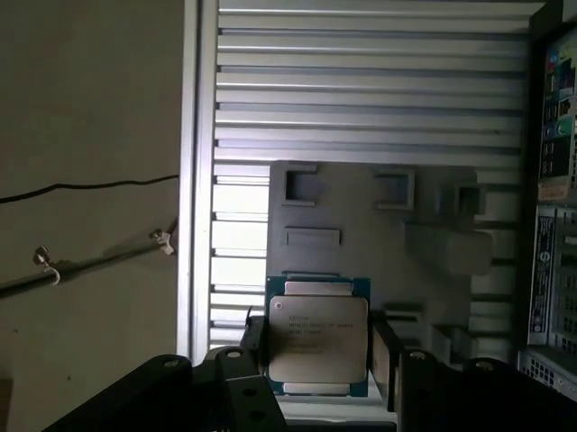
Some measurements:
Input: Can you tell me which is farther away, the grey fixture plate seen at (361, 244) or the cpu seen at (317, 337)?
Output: the grey fixture plate
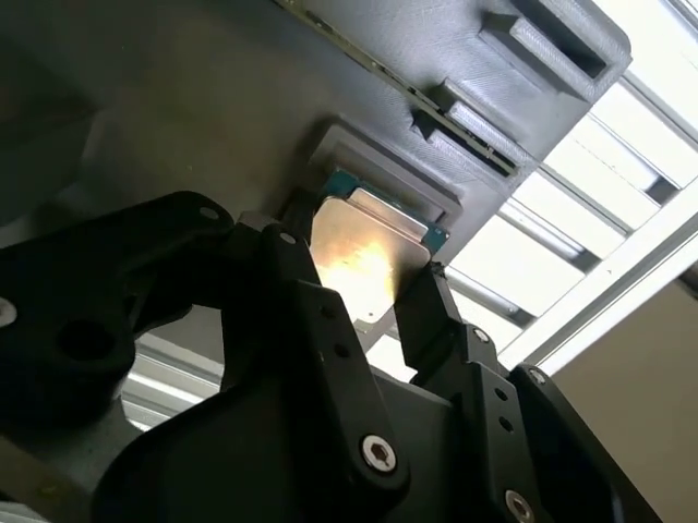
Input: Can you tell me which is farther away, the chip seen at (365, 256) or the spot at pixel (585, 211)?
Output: the spot at pixel (585, 211)
